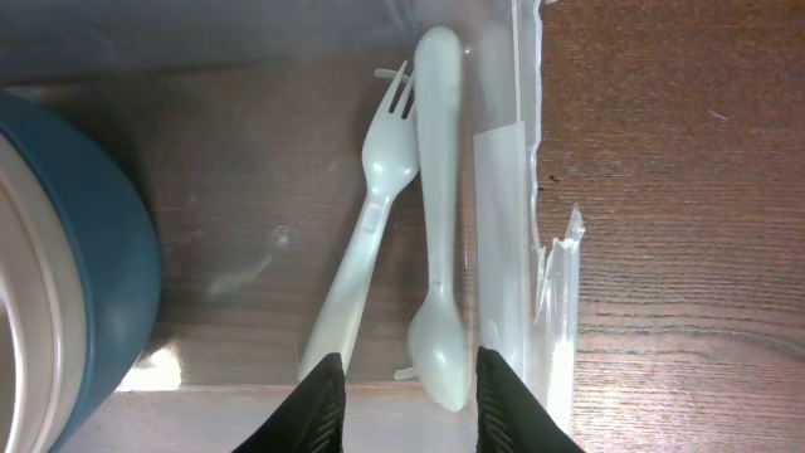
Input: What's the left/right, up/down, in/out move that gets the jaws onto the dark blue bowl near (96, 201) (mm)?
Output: 110 millimetres to the left, then 18 millimetres up, then 64 millimetres forward.
